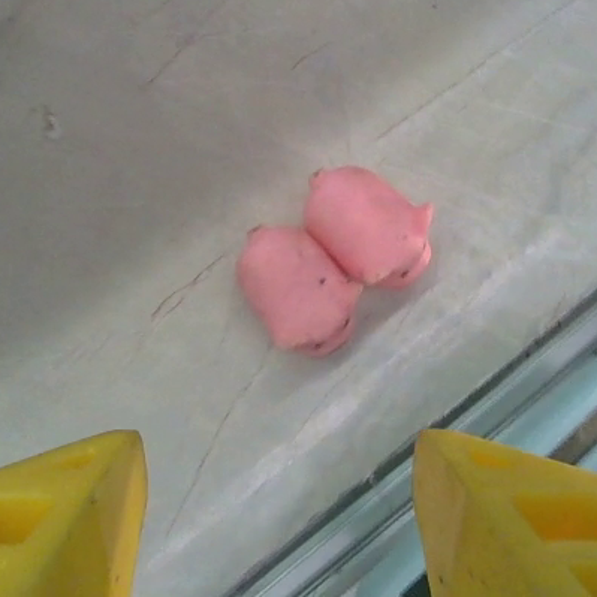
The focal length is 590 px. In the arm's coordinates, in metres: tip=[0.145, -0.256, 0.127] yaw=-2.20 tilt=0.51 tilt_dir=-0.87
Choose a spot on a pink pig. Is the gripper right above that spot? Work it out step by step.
Pink pig: pixel (361, 219)
Where the gripper would land: (234, 355)
Offset right in the image: about 0.038 m
Offset up in the image: about 0.045 m
Image right, in the arm's axes = (cos(yaw), sin(yaw)) = (cos(-2.20), sin(-2.20)) = (-0.589, -0.808)
Image up, in the arm's axes = (-sin(yaw), cos(yaw)) = (0.808, -0.589)
Move = offset right * image right + offset up * image up = 0.038 * (-0.589, -0.808) + 0.045 * (0.808, -0.589) = (0.014, -0.057) m
Goal = tip + move = (0.145, -0.256) + (0.014, -0.057) = (0.159, -0.313) m
Length of the move = sqrt(0.014^2 + (-0.057)^2) = 0.059 m
Lined up (within 0.02 m)? 0.059 >= 0.02, so no
